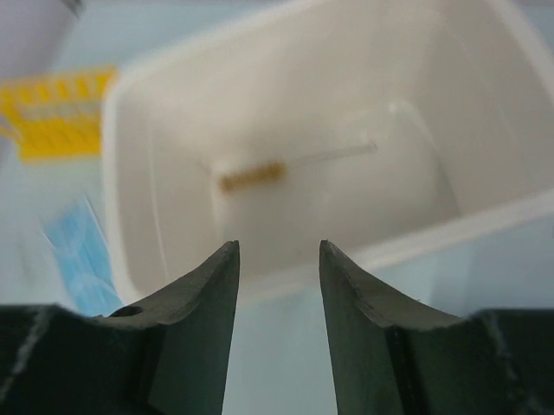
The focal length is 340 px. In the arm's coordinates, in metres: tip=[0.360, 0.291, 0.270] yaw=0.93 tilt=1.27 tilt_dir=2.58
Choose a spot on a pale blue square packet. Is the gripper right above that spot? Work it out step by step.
Pale blue square packet: at (74, 233)
Spot straight below the gripper: (308, 275)
Offset right in the picture ≈ -0.368 m
Offset up in the picture ≈ 0.105 m
Picture right, in the arm's axes = (cos(yaw), sin(yaw)) = (cos(0.93), sin(0.93)) = (0.598, 0.802)
Picture up, in the arm's axes = (-sin(yaw), cos(yaw)) = (-0.802, 0.598)
Move = offset right · picture right + offset up · picture up = -0.368 · (0.598, 0.802) + 0.105 · (-0.802, 0.598) = (-0.304, -0.232) m
Target = tip + move = (0.360, 0.291) + (-0.304, -0.232) = (0.056, 0.059) m
Length of the move = √((-0.304)² + (-0.232)²) = 0.382 m
Lined up (within 0.02 m)? 0.382 ≥ 0.02, so no
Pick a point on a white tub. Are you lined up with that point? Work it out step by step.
White tub: at (435, 84)
Spot straight below the gripper: (308, 275)
Offset right in the picture ≈ 0.123 m
Offset up in the picture ≈ 0.210 m
Picture right, in the arm's axes = (cos(yaw), sin(yaw)) = (cos(0.93), sin(0.93)) = (0.598, 0.802)
Picture up, in the arm's axes = (-sin(yaw), cos(yaw)) = (-0.802, 0.598)
Move = offset right · picture right + offset up · picture up = 0.123 · (0.598, 0.802) + 0.210 · (-0.802, 0.598) = (-0.095, 0.224) m
Target = tip + move = (0.360, 0.291) + (-0.095, 0.224) = (0.265, 0.515) m
Length of the move = √((-0.095)² + 0.224²) = 0.243 m
Lined up (within 0.02 m)? 0.243 ≥ 0.02, so no
